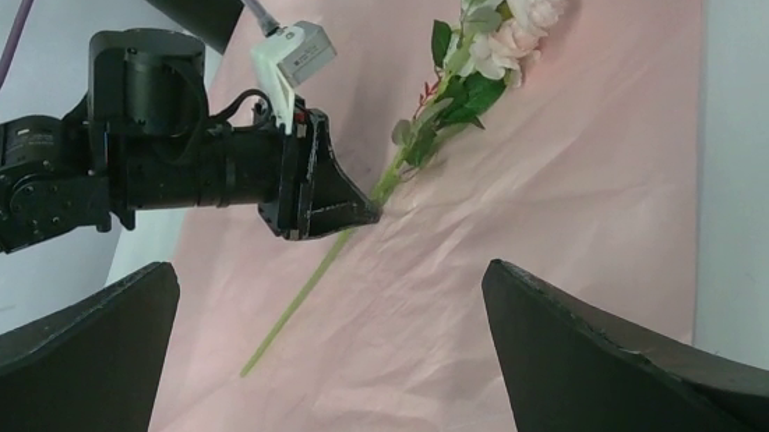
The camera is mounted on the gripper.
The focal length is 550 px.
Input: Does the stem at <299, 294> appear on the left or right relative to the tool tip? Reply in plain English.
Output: To bring the tool in line with the stem at <299, 294>, nudge it left.
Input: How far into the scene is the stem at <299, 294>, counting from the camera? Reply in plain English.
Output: Measured from the camera, the stem at <299, 294> is 49.8cm away.
